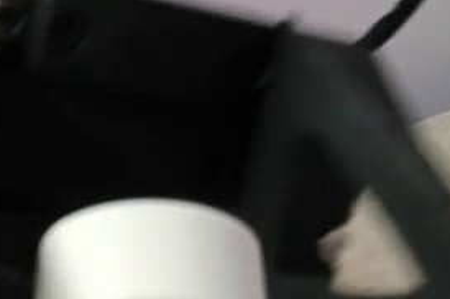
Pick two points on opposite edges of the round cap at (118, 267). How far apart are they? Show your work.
Actual span ≈ 2.6 cm
Endpoints: (38, 267), (262, 269)
Apparent span = √((262 - 38)² + (269 - 267)²) = 224 px
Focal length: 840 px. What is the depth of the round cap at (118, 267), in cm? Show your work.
Depth = focal length · actual span / apparent span = 840 · 2.6 / 224 = 9.8 cm
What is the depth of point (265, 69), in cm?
17.4
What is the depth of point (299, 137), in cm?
16.1
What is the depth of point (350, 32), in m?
0.787
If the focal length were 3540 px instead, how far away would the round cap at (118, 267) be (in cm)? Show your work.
Depth = focal length · actual span / apparent span = 3540 · 2.6 / 224 = 41.1 cm
